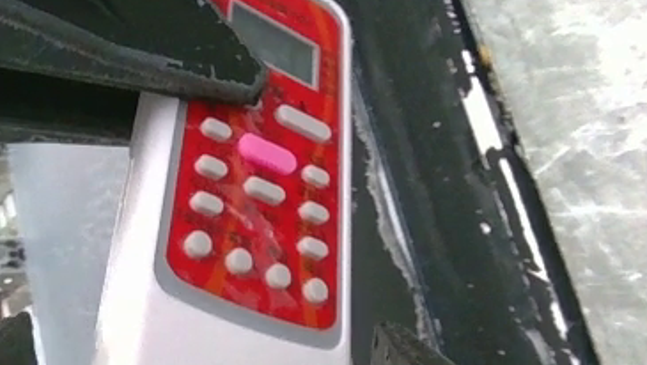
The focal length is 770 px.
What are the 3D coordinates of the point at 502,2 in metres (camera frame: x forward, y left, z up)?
(0.346, -0.075, 0.076)

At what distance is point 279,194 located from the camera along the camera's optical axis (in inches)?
6.44

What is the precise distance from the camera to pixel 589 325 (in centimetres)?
31.1

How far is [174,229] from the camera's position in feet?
0.47

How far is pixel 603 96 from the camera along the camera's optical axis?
12.28 inches

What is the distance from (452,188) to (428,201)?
1.5 centimetres

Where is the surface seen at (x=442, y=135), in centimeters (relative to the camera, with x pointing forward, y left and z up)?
(36.5, -5.3, 2.1)

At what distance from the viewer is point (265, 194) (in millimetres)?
161

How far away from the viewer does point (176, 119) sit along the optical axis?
158 mm

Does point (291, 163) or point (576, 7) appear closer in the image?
point (291, 163)

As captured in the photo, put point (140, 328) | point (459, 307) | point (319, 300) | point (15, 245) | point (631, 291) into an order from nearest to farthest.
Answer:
point (140, 328), point (319, 300), point (631, 291), point (459, 307), point (15, 245)

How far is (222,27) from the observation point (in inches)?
6.66

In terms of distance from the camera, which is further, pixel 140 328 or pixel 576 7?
pixel 576 7

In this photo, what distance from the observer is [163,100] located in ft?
0.53

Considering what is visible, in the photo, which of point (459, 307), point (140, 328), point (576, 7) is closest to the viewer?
point (140, 328)

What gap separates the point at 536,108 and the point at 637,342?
10.1cm

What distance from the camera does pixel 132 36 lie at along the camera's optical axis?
5.91 inches

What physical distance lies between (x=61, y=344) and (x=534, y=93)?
479 millimetres

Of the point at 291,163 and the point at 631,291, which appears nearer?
the point at 291,163

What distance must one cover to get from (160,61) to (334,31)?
0.218ft

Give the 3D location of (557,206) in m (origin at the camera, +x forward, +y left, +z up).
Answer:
(0.324, -0.093, -0.010)

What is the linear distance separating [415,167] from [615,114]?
96 millimetres

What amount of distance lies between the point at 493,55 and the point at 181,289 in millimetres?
242
